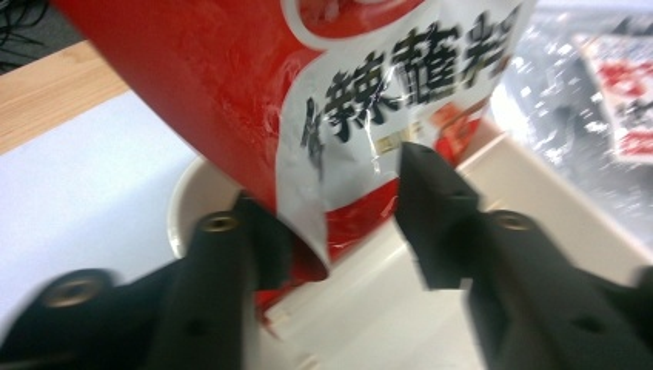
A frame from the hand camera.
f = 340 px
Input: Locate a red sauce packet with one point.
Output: (293, 99)
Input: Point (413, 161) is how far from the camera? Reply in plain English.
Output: I'd say 3.7 in.
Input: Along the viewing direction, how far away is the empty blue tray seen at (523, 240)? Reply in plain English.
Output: I don't see any empty blue tray in this image.
